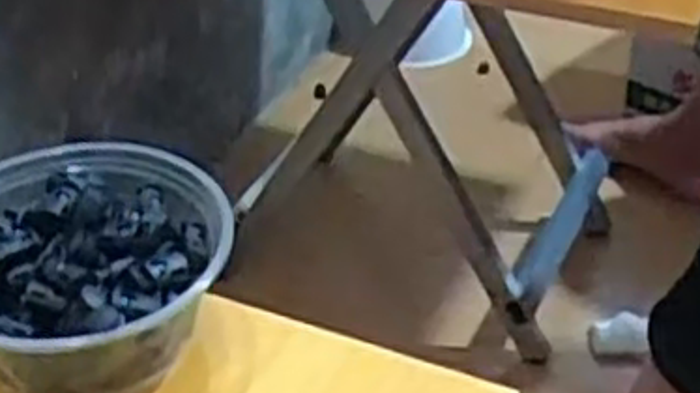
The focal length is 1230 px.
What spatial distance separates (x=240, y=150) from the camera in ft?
4.421

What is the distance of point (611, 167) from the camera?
4.754 ft

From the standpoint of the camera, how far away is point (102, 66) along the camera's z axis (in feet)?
3.915

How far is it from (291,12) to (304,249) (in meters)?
0.481

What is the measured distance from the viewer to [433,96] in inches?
65.76

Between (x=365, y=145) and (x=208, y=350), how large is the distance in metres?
1.029

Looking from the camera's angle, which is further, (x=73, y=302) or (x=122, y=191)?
(x=122, y=191)

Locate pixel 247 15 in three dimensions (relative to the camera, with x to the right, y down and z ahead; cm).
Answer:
(-11.9, -21.3, 144.3)

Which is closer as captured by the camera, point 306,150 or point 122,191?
point 122,191

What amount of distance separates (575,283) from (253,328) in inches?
32.97

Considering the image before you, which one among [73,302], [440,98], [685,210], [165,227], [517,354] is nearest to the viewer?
[73,302]

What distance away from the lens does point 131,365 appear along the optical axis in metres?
0.519

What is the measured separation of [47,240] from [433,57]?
1.250 meters

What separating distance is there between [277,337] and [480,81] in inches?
46.35

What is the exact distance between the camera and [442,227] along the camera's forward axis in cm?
127.0

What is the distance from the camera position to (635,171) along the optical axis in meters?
1.465

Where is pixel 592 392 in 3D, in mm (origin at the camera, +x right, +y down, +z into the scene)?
(227, 184, 1223)

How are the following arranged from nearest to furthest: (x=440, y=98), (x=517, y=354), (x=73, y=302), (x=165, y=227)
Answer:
(x=73, y=302) → (x=165, y=227) → (x=517, y=354) → (x=440, y=98)

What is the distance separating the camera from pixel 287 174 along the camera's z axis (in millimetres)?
1284

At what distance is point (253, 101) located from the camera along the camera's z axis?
153.2 cm

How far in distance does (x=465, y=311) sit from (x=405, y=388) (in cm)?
73.3

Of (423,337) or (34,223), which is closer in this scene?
(34,223)

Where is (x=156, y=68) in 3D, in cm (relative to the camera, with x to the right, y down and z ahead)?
(-19.9, -13.2, 125.9)
